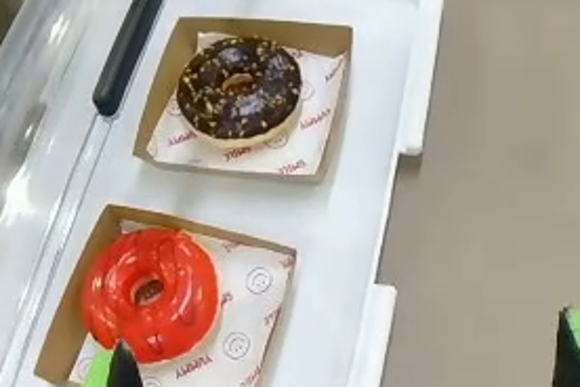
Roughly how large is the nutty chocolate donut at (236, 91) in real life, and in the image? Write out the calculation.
Actual span ≈ 9.0 cm
Edges: (177, 92), (299, 92)
Span in pixels = 299 - 177 = 122 px
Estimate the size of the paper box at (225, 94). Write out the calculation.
Actual span ≈ 14.6 cm
Edges: (150, 87), (343, 105)
Span in pixels = √((343 - 150)² + (105 - 87)²) = 194 px
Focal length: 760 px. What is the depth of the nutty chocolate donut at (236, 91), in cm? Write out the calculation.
Depth = focal length × actual span / span in pixels = 760 × 9.0 / 122 = 56.1 cm
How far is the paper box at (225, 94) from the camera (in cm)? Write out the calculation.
Depth = focal length × actual span / span in pixels = 760 × 14.6 / 194 = 57.2 cm
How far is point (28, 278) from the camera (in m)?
0.33
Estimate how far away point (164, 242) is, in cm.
49.0
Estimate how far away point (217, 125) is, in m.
0.54
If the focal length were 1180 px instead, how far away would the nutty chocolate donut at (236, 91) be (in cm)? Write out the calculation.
Depth = focal length × actual span / span in pixels = 1180 × 9.0 / 122 = 87.0 cm
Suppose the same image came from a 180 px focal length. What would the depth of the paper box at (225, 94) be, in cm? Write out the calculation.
Depth = focal length × actual span / span in pixels = 180 × 14.6 / 194 = 13.5 cm
